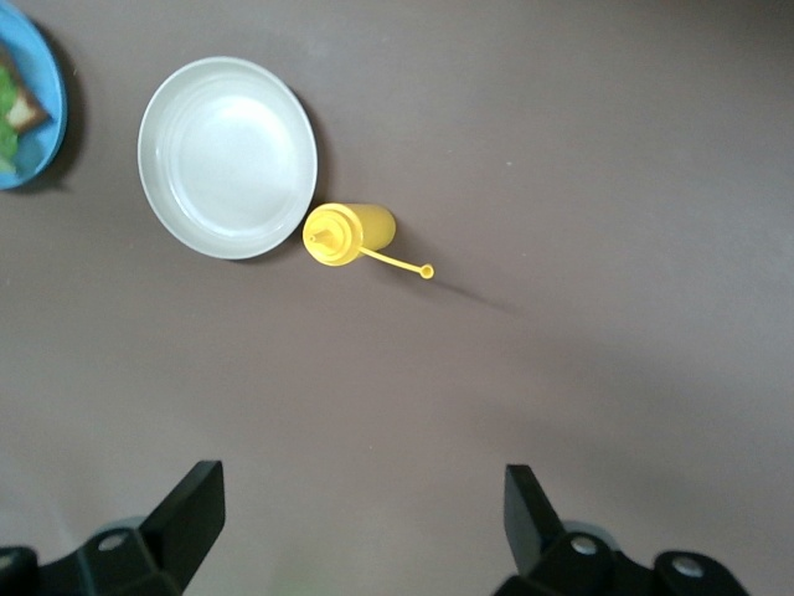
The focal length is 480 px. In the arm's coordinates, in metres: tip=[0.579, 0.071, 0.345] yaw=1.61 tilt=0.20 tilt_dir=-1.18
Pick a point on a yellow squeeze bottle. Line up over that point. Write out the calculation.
Yellow squeeze bottle: at (343, 232)
Where the gripper would land: (448, 296)
Gap right in the picture ≈ -0.065 m
Gap up in the picture ≈ 0.074 m
Picture right, in the arm's axes = (cos(yaw), sin(yaw)) = (cos(1.61), sin(1.61)) = (-0.039, 0.999)
Picture up, in the arm's axes = (-sin(yaw), cos(yaw)) = (-0.999, -0.039)
Move = gap right * picture right + gap up * picture up = -0.065 * (-0.039, 0.999) + 0.074 * (-0.999, -0.039) = (-0.071, -0.068) m
New position = tip + move = (0.579, 0.071) + (-0.071, -0.068) = (0.508, 0.003) m
Length of the move = sqrt((-0.071)^2 + (-0.068)^2) = 0.098 m
Lined up before the move (within 0.02 m)? 0.098 >= 0.02, so no
